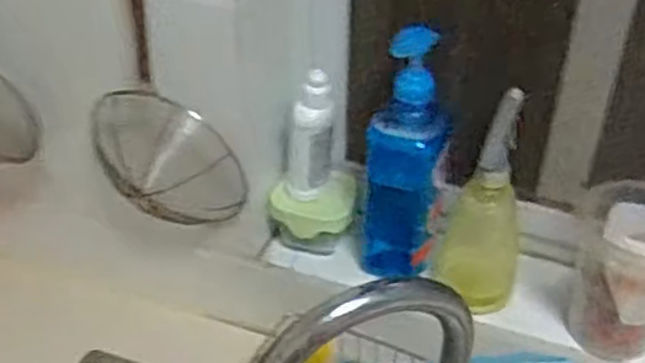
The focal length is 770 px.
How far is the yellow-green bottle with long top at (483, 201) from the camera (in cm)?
74.9
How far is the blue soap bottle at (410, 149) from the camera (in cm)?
76.7
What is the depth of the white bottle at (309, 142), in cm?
79.4
